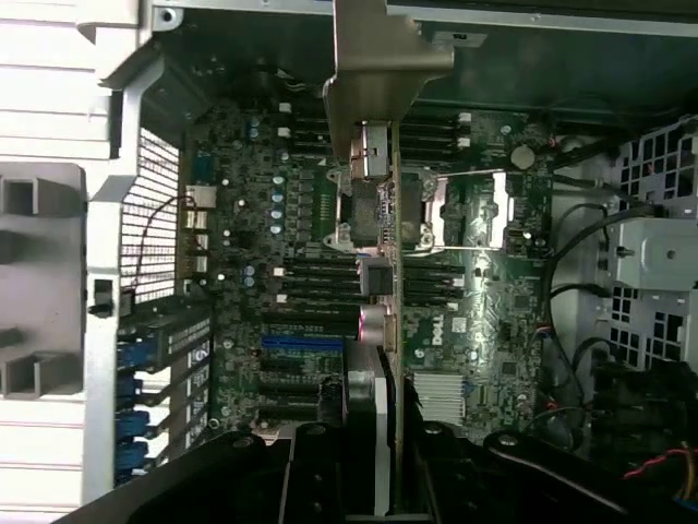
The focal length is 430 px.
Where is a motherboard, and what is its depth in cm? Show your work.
Pixel: (289, 231)
Endpoints: (193, 266), (541, 273)
Apparent span = sqrt((541 - 193)^2 + (273 - 266)^2) = 348 px
Real span: about 29.3 cm
Distance from the camera = focal length * real span / apparent span = 430 * 29.3 / 348 = 36.2 cm
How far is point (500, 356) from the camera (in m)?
0.37
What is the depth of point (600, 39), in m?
0.23
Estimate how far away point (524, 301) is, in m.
0.37
